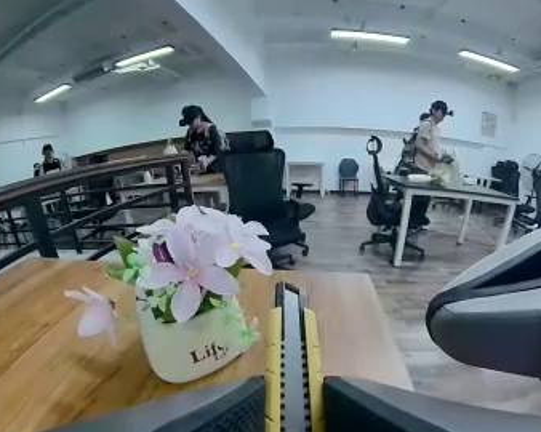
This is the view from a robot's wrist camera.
Seen from the camera, point (213, 368) lies at a depth of 24 cm.
Looking through the camera, point (479, 138) is about 423 cm away.
Looking through the camera, point (487, 400) is about 66 cm away.
The camera sees point (197, 288) at a depth of 18 cm.
